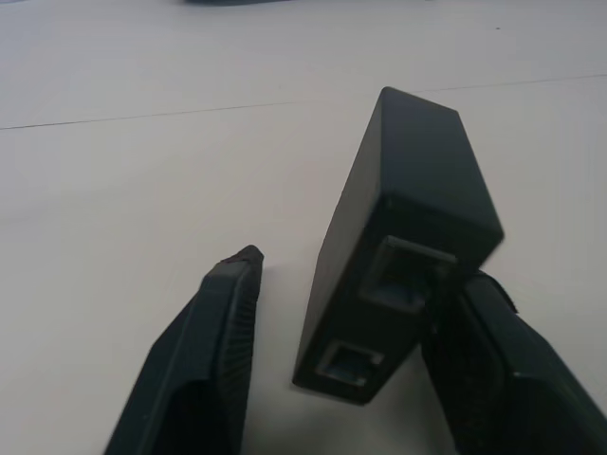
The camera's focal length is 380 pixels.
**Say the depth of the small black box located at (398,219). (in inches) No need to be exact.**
2 inches.

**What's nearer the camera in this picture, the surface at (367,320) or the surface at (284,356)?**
The surface at (367,320).

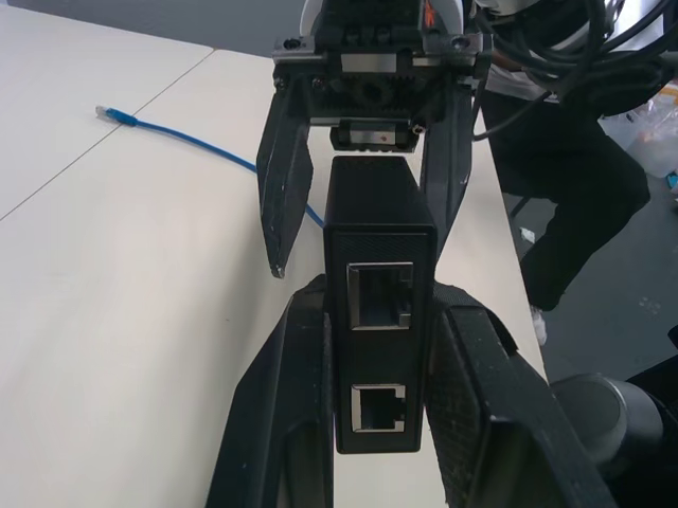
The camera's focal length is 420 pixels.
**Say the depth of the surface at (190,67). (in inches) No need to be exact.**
20 inches.

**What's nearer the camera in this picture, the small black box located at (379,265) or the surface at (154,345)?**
The small black box located at (379,265).

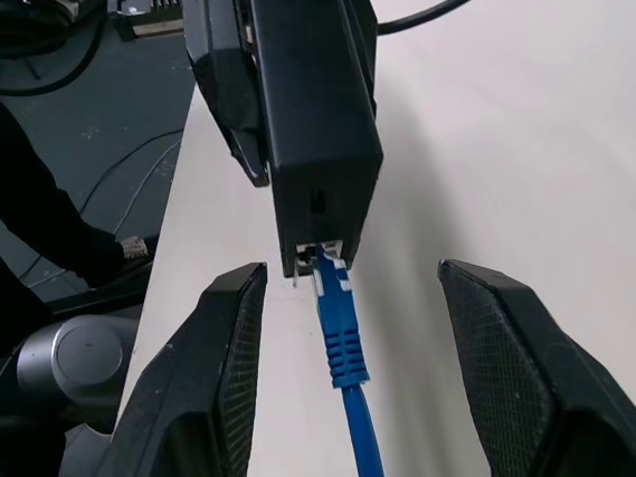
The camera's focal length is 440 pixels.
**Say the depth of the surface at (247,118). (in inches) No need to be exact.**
4 inches.

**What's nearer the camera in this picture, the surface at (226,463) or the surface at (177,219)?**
The surface at (226,463).

